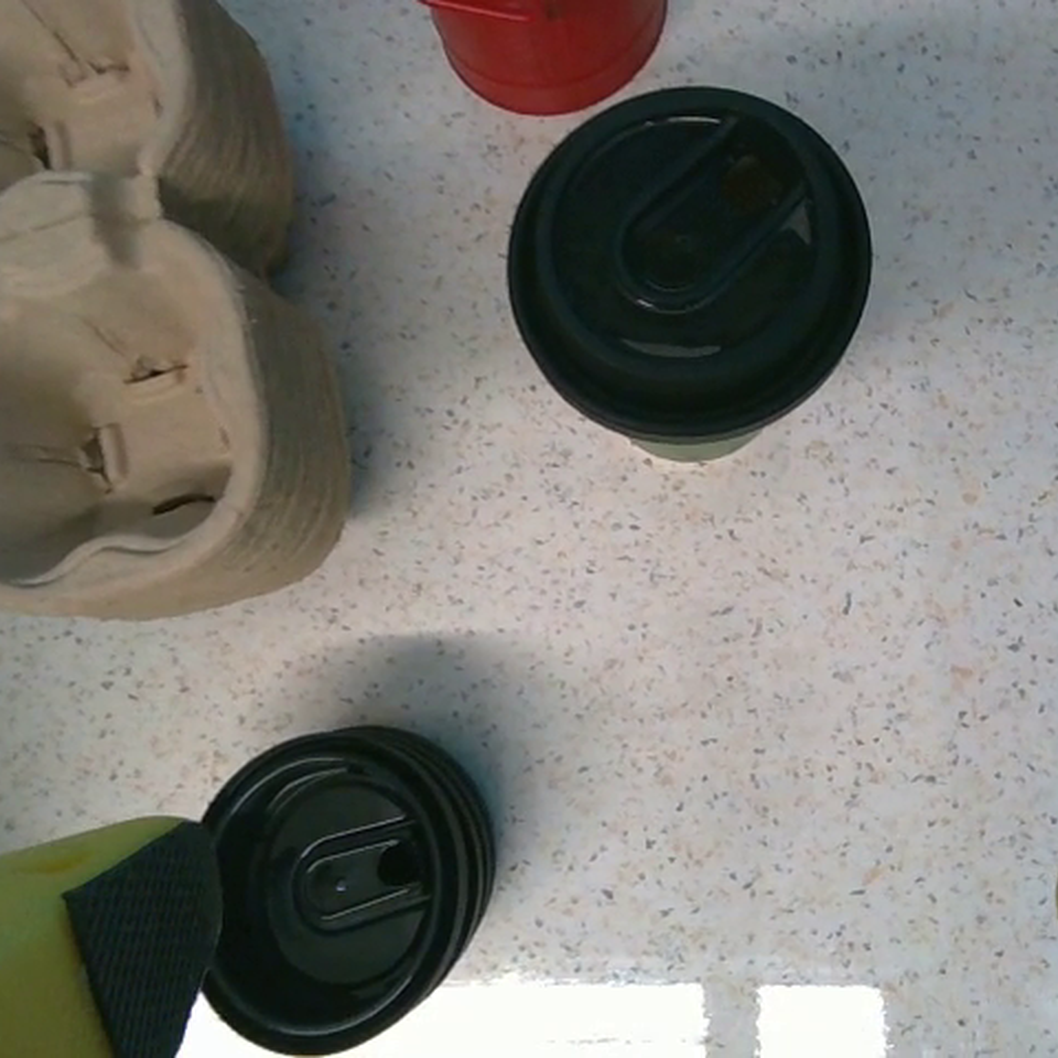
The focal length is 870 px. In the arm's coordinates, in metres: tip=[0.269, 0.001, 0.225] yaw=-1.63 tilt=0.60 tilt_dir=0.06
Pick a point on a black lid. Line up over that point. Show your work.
Black lid: pixel (691, 247)
Going straight down, the gripper lands at: (681, 717)
Offset right in the image ≈ 0.008 m
Offset up in the image ≈ 0.115 m
Image right, in the arm's axes = (cos(yaw), sin(yaw)) = (cos(-1.63), sin(-1.63)) = (-0.059, -0.998)
Image up, in the arm's axes = (-sin(yaw), cos(yaw)) = (0.998, -0.059)
Move = offset right * image right + offset up * image up = 0.008 * (-0.059, -0.998) + 0.115 * (0.998, -0.059) = (0.114, -0.015) m
New position = tip + move = (0.269, 0.001) + (0.114, -0.015) = (0.383, -0.014) m
Length of the move = sqrt(0.114^2 + (-0.015)^2) = 0.115 m
Already lined up (within 0.02 m)? 0.115 >= 0.02, so no
